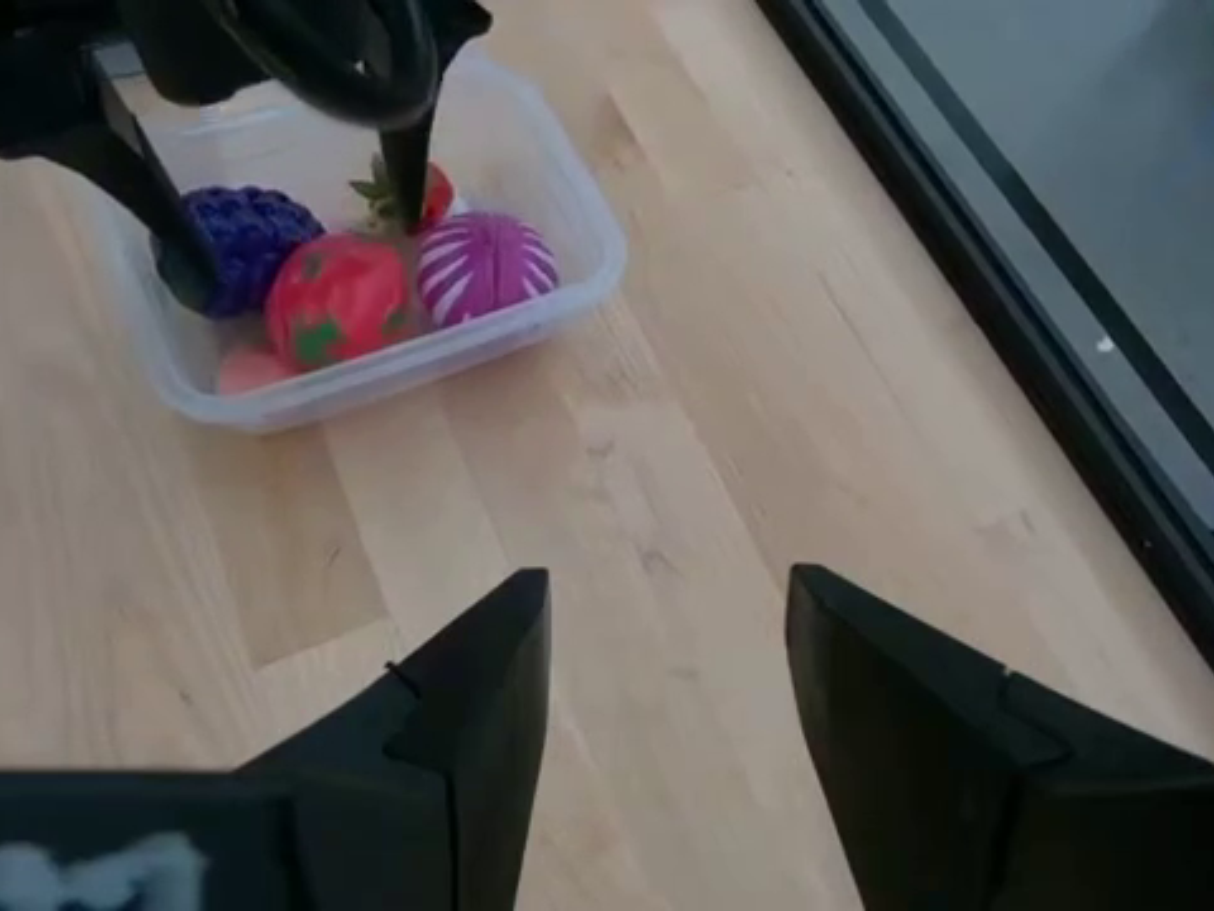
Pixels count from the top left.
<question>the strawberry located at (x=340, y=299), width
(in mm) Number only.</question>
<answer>50</answer>
